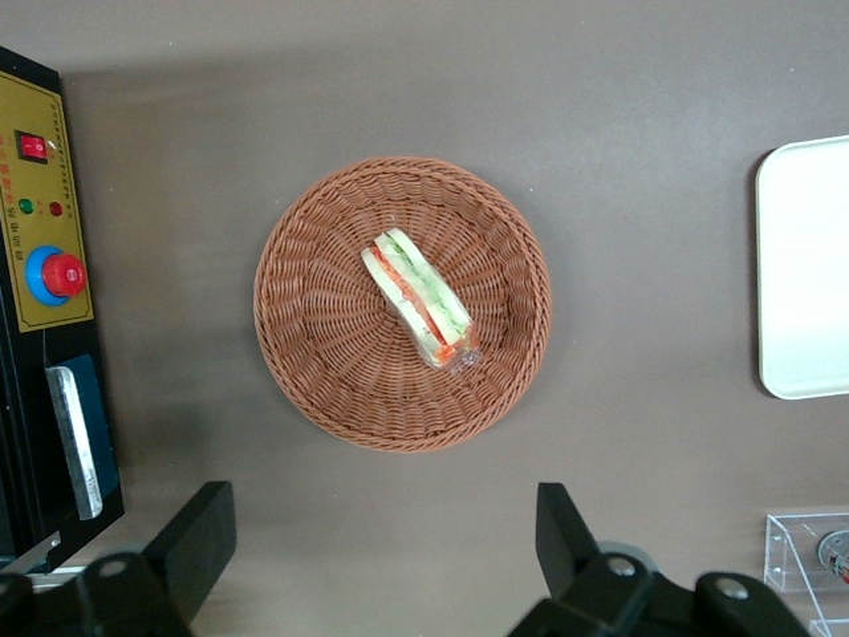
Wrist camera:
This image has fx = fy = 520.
To reach the sandwich, the hand has to go right.
Along where the gripper points, the separation between its tips and the sandwich is 12.2 in.
The approach-axis offset between the TCP and the basket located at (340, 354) is 15.4 in.
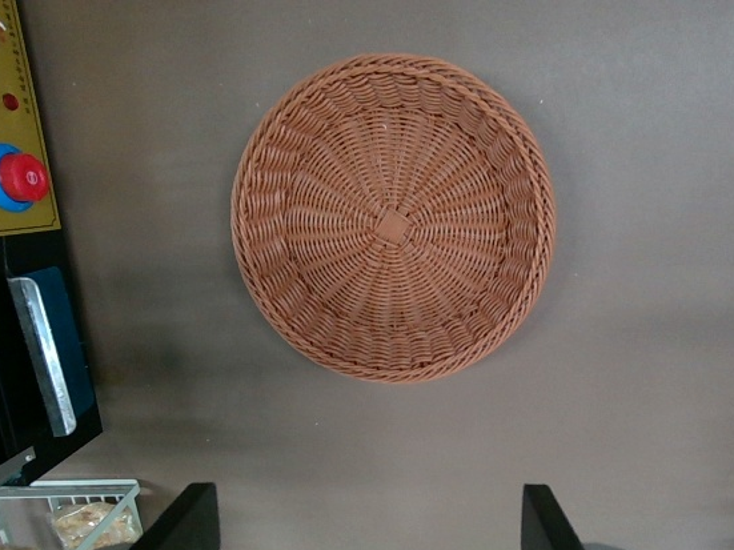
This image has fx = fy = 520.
Along where the gripper points, the separation between its tips and the basket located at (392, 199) is 13.9 in.
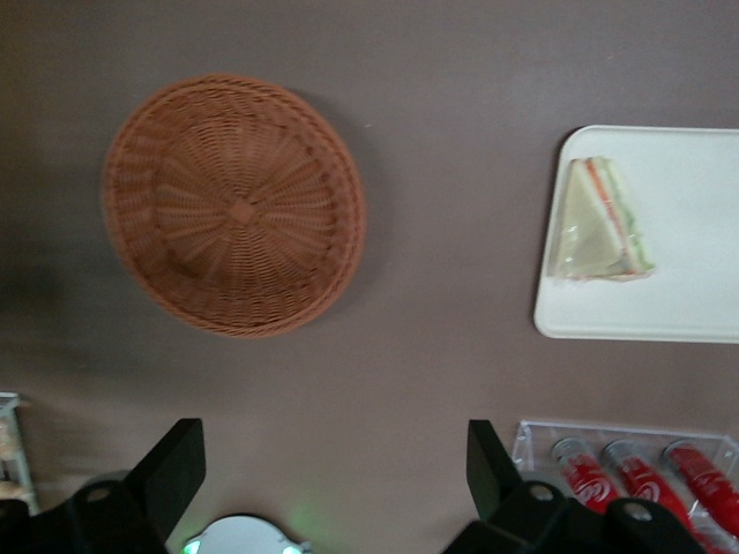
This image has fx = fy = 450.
Along where the gripper points, the separation between its tips and the basket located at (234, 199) is 15.1 in.
